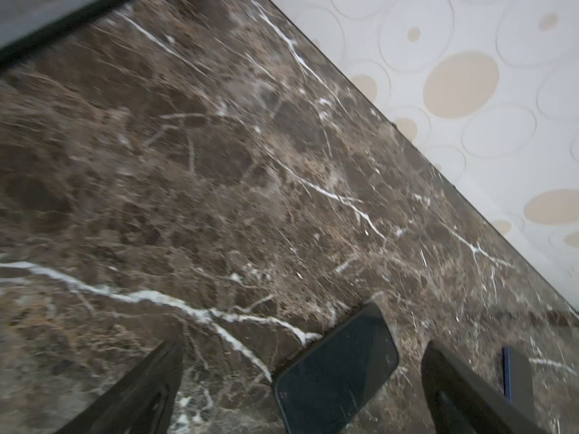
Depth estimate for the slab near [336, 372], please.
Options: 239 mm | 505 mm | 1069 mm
239 mm
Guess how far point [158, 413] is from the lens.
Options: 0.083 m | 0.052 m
0.083 m
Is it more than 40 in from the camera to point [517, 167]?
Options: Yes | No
No
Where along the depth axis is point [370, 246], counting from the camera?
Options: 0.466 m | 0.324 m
0.324 m
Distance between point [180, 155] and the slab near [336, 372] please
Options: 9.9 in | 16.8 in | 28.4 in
9.9 in
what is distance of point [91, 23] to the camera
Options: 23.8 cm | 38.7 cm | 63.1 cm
23.8 cm
